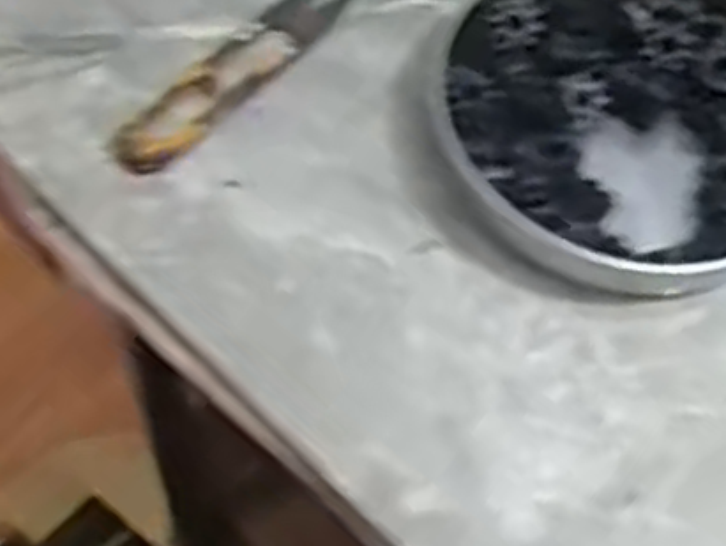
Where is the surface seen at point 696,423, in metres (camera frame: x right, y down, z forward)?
(0.106, 0.047, 0.383)

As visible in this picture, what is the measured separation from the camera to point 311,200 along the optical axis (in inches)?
16.37

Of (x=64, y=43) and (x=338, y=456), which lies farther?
(x=64, y=43)

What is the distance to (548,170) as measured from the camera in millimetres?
406

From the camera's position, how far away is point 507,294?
0.407m

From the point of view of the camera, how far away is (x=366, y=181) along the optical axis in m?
0.422

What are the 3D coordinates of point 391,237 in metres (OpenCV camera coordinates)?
(0.010, -0.013, 0.412)

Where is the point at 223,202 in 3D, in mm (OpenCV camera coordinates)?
(-50, -25, 419)

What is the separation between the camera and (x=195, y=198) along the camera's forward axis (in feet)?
1.376

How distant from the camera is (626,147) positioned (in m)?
0.440

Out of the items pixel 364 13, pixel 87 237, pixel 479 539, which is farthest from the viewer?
pixel 364 13

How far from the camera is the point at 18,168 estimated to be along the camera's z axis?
16.33 inches

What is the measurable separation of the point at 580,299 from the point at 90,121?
7.31 inches

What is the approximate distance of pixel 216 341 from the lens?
15.54 inches

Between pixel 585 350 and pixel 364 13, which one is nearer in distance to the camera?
pixel 585 350

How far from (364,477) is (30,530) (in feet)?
2.995

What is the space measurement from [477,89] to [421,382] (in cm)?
10.8

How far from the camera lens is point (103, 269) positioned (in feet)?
1.363

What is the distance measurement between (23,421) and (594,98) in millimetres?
913

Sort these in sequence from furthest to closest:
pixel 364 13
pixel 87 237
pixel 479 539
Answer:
pixel 364 13, pixel 87 237, pixel 479 539

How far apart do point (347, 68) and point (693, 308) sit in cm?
15.4

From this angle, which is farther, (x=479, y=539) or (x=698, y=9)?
(x=698, y=9)
